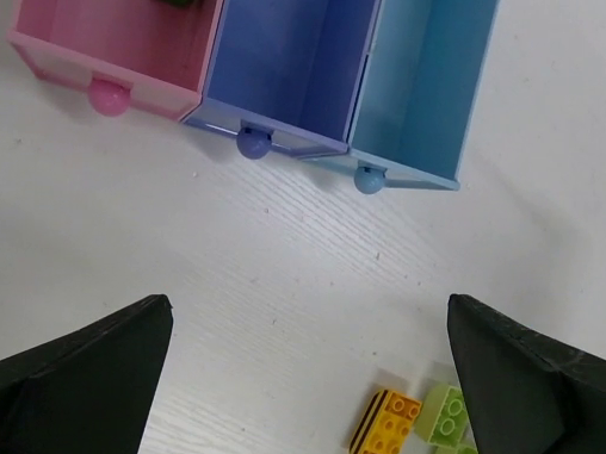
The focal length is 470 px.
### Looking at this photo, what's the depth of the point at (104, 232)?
The point at (104, 232) sits about 26.7 cm away.

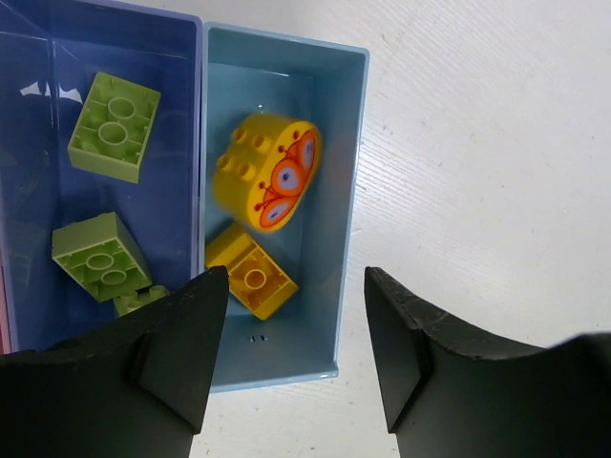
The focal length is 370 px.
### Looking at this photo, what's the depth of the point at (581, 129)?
The point at (581, 129) sits about 31.4 cm away.

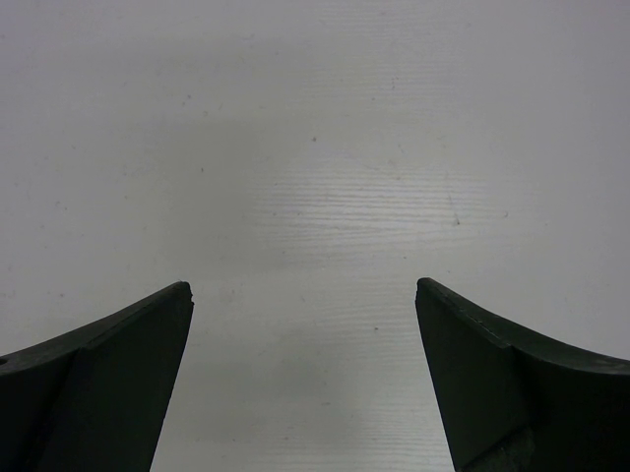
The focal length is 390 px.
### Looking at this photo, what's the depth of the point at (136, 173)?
The point at (136, 173) sits about 28.9 cm away.

